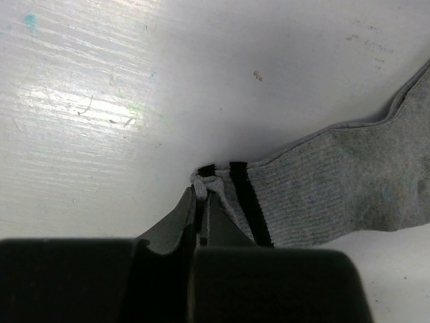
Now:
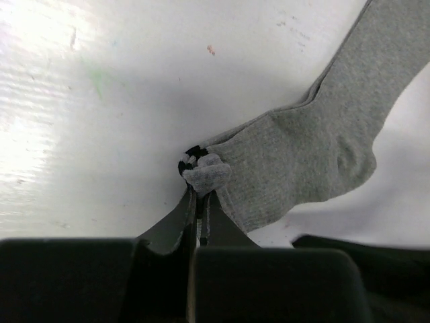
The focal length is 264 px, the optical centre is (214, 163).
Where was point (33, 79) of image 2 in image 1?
[79, 115]
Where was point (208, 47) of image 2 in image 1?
[255, 73]
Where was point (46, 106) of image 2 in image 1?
[91, 138]
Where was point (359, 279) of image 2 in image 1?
on the gripper
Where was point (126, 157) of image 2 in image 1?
[165, 183]
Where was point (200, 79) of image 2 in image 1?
[244, 108]
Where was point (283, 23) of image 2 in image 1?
[356, 36]
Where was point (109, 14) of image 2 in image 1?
[146, 47]
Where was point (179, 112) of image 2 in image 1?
[219, 142]
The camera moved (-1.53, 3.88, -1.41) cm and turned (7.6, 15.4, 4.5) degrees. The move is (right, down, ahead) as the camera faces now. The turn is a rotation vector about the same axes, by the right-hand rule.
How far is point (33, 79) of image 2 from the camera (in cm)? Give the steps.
Match in image 1: (79, 115)
Lens distortion: small
With the camera's turn undone = (79, 115) rotated by (-7.6, -15.4, -4.5) degrees = (-28, 160)
Disparity in y = 160 - 79 = 81 px
Pixels from centre = 160 - 163 = -3 px
Depth = (focal length * move down - pixels from centre * move ahead) / disparity = (264 * 3.88 - (-3) * (-1.41)) / 81 = (1024.32 - 4.23) / 81 = 1020.09 / 81 = 12.6 cm
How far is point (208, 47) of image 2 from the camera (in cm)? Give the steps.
Match in image 1: (255, 73)
Lens distortion: small
With the camera's turn undone = (255, 73) rotated by (-7.6, -15.4, -4.5) degrees = (178, 111)
Disparity in y = 111 - 47 = 64 px
Pixels from centre = 111 - 163 = -52 px
Depth = (focal length * move down - pixels from centre * move ahead) / disparity = (264 * 3.88 - (-52) * (-1.41)) / 64 = (1024.32 - 73.32) / 64 = 951 / 64 = 14.9 cm
